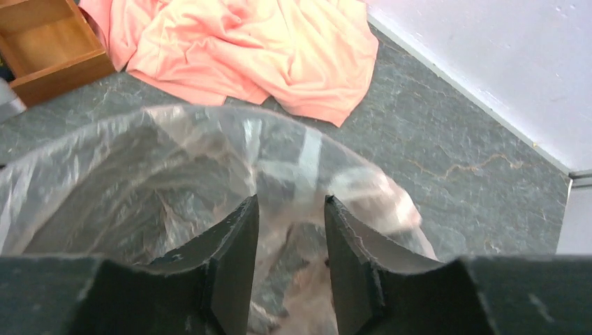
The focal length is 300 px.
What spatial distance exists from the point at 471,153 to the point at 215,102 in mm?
451

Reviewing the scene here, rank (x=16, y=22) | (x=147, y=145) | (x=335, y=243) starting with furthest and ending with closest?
(x=16, y=22), (x=147, y=145), (x=335, y=243)

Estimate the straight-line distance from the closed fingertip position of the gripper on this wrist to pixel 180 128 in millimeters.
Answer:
72

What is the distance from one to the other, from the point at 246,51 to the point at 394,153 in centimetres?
27.8

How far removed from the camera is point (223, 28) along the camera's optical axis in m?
0.405

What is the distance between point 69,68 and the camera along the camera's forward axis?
0.336 metres

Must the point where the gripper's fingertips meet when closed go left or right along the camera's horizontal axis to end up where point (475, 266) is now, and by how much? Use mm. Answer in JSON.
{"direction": "right", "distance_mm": 21}

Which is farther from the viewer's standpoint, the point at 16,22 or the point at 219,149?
the point at 16,22

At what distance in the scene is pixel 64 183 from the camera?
0.448 feet

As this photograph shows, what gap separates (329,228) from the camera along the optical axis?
12.2 cm

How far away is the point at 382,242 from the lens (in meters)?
0.088

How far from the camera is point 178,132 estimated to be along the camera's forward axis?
0.163 metres

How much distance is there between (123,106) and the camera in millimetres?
388

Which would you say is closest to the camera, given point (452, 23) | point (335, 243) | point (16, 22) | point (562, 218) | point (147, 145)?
point (335, 243)

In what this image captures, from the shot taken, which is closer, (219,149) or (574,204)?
(219,149)

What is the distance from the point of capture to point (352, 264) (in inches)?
3.05

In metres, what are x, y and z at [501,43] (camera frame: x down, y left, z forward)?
(-0.198, -0.328, 0.474)

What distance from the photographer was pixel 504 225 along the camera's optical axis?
0.534m

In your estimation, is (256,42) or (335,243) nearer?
(335,243)

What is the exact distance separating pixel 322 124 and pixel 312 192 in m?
0.308

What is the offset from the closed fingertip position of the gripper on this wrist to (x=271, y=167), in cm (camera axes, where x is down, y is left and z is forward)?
(-1.8, 1.1, 2.2)

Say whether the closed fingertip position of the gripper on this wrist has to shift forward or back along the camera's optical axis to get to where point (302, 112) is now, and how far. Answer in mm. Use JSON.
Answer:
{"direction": "forward", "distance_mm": 290}

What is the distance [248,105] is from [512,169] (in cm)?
50.1

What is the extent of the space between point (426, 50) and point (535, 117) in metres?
0.241

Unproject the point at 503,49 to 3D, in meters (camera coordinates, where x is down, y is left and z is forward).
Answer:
(-0.191, -0.336, 0.480)

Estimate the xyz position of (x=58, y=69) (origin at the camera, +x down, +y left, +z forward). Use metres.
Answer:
(-0.110, 0.261, 0.331)
